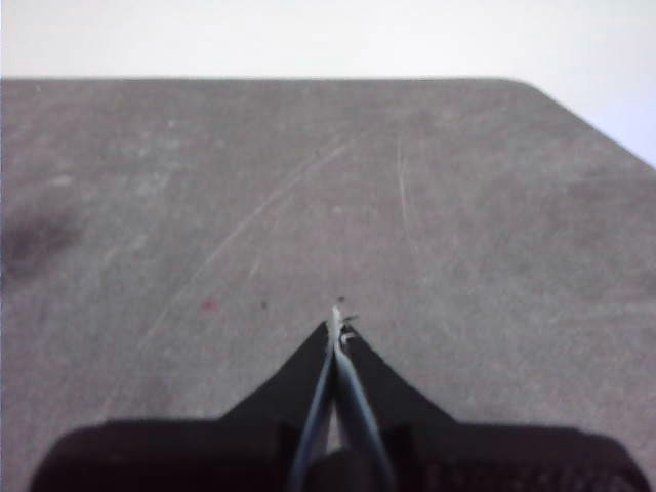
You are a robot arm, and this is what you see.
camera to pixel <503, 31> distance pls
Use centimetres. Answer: It's roughly 69.3 centimetres from the lens.
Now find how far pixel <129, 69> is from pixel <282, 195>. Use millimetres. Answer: It's about 416 millimetres.
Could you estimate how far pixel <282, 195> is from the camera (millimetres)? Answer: Roughly 428 millimetres.
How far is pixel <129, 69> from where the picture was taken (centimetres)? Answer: 68.1 centimetres from the camera.
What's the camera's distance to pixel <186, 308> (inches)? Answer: Its depth is about 12.0 inches.
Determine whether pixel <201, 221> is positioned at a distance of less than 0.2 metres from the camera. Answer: No.
